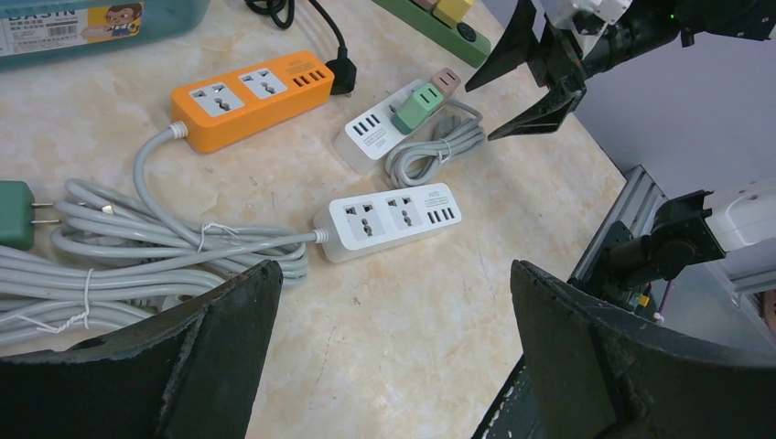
**Question:** Which direction should the green plug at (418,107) be nudged, left or right, to bring it sideways toward the orange socket strip in the picture?
**Answer:** Left.

**Question:** After turning this image a quarter turn counterclockwise, is the green plug below or above the orange socket strip?
**Answer:** Above.

